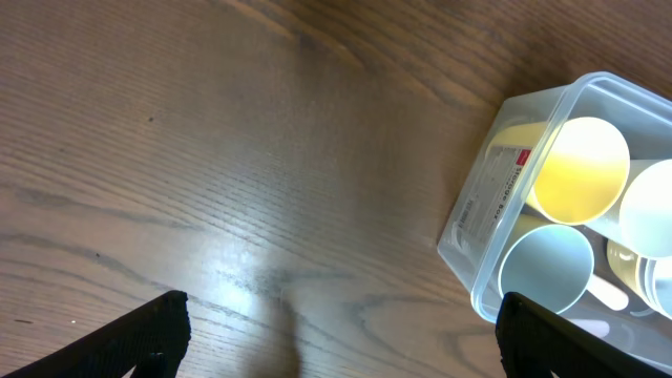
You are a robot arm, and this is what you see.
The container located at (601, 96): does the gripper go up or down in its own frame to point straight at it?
Up.
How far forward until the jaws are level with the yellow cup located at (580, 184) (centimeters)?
Approx. 16.3 centimeters.
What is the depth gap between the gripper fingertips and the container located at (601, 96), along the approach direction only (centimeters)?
Approx. 16.7 centimeters.
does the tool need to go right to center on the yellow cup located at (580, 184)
Yes.
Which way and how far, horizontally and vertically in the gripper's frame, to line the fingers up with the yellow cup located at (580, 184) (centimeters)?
18.5 centimeters right, 3.7 centimeters down.
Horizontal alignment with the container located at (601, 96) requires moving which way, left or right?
Right.
